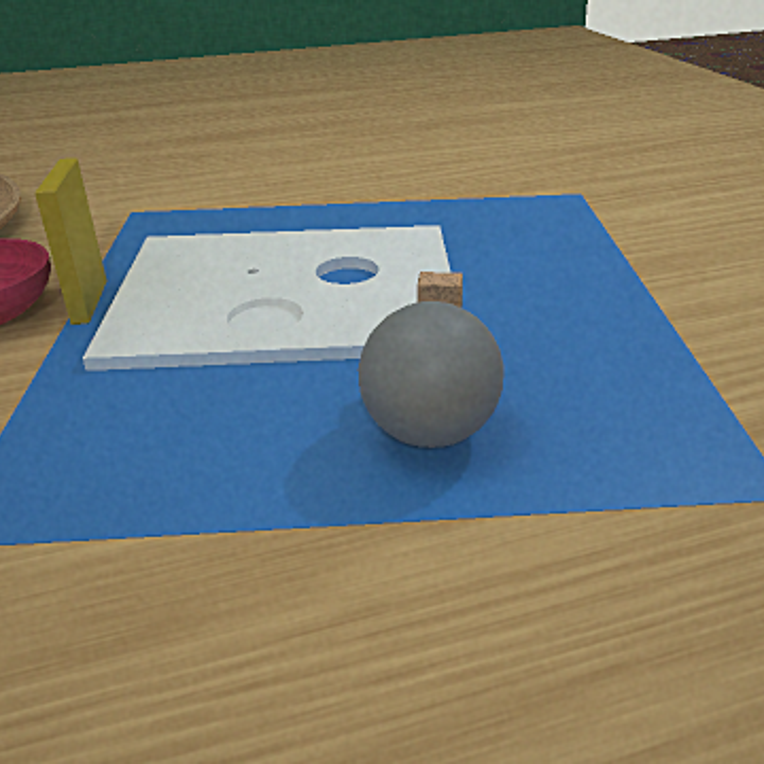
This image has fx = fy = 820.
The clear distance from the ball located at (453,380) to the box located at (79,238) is 199 millimeters.
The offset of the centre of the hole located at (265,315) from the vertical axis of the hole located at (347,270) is 75 millimeters.
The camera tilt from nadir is 57°.
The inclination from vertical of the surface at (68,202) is 1°.
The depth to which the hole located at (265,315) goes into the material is 5 millimeters.
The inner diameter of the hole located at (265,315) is 44 millimeters.
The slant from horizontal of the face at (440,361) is 48°.
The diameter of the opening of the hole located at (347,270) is 41 millimeters.
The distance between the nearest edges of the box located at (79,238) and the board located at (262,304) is 12 millimeters.
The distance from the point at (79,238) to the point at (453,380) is 270 millimeters.
